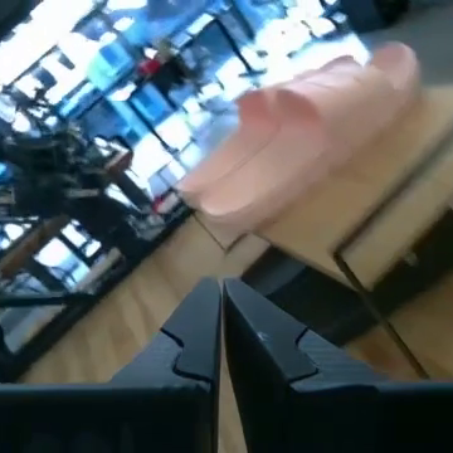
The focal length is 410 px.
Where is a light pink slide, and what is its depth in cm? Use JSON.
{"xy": [331, 108], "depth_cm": 34.6}
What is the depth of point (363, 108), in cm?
34.6
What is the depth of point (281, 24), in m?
3.985
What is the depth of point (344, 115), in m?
0.346
